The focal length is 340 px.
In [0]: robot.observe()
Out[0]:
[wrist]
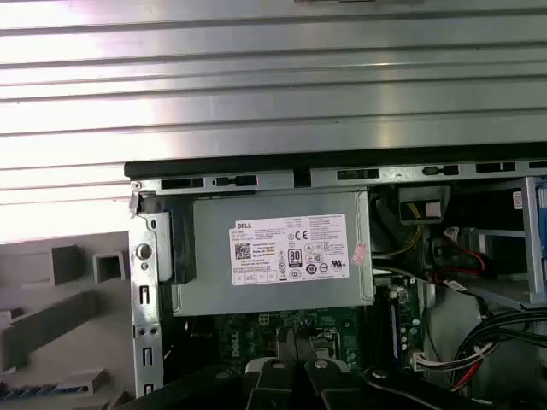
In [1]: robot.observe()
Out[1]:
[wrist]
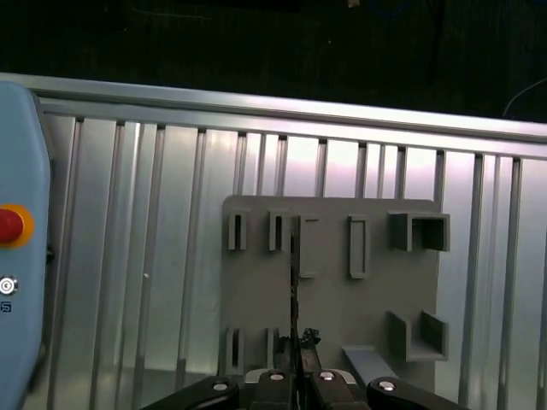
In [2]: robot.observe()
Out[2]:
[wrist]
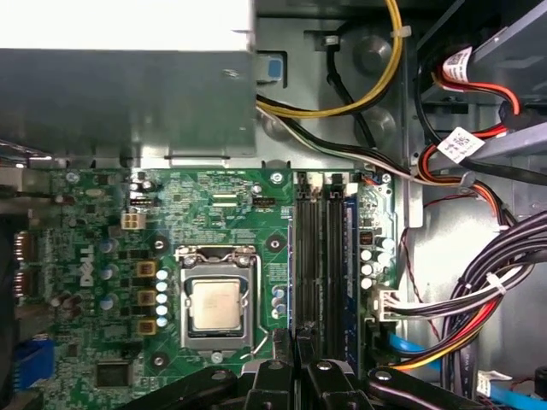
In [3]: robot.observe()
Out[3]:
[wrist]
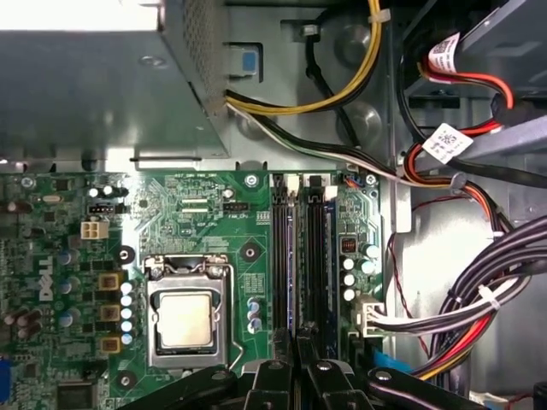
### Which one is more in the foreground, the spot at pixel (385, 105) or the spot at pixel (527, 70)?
Closer: the spot at pixel (527, 70)

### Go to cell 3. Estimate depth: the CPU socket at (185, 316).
Close to 197 mm.

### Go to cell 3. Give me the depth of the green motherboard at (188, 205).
Approximately 204 mm.

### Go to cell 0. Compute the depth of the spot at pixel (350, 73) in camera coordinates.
I'd estimate 386 mm.

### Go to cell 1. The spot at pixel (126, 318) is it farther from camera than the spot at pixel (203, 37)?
no

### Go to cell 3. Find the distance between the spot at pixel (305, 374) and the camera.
It's about 104 mm away.

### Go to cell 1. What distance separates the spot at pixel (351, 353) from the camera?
The spot at pixel (351, 353) sits about 309 mm away.

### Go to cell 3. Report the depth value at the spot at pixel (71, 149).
Approximately 180 mm.

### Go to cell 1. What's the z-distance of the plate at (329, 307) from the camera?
Maybe 321 mm.

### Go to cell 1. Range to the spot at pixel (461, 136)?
Depth: 338 mm.

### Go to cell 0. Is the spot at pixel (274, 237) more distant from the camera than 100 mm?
yes

